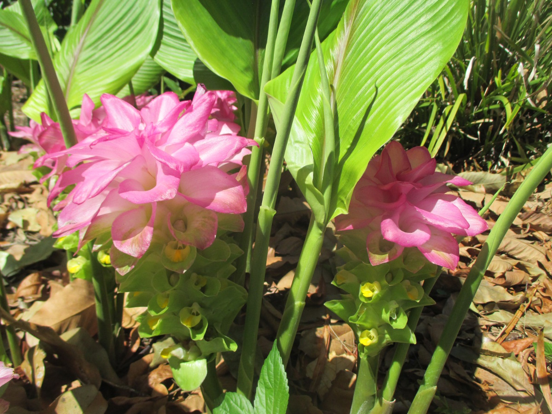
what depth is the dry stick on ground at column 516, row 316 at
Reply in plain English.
From the lens, the dry stick on ground at column 516, row 316 is about 40.1 cm away.
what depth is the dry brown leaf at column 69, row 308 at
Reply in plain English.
From the lens, the dry brown leaf at column 69, row 308 is about 39.9 cm away.
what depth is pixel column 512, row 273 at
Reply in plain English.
From the lens, pixel column 512, row 273 is about 42.6 cm away.
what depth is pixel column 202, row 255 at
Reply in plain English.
From the lens, pixel column 202, row 255 is about 27.3 cm away.
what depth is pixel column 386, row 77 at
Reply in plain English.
From the lens, pixel column 386, row 77 is about 26.3 cm away.
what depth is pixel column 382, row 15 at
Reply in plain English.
From the lens, pixel column 382, row 15 is about 26.6 cm away.
